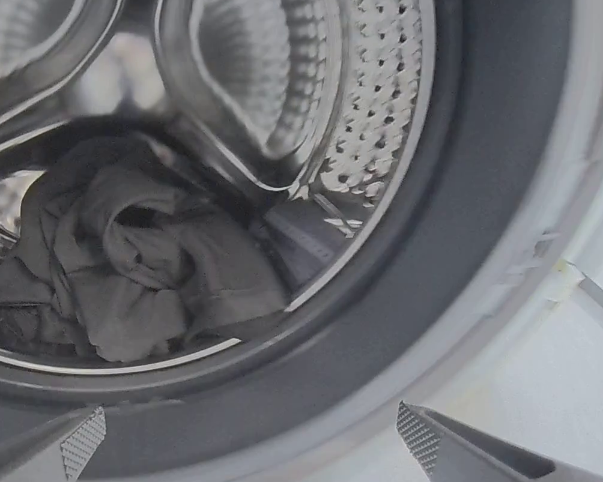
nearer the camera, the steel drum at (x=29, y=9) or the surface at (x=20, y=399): the surface at (x=20, y=399)
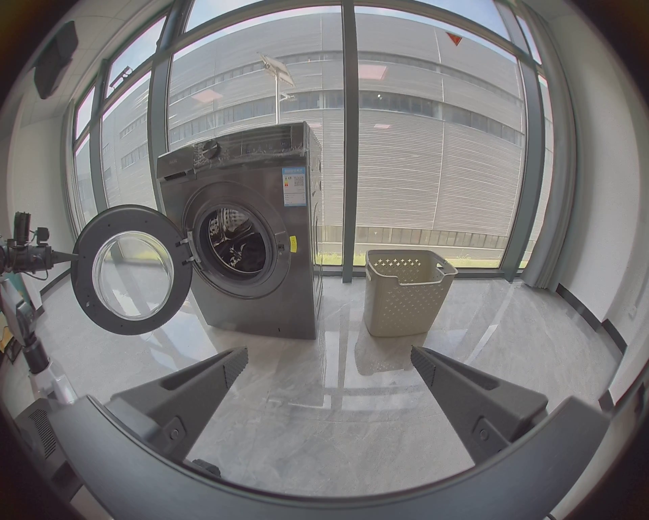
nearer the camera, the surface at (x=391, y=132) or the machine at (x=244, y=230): the machine at (x=244, y=230)
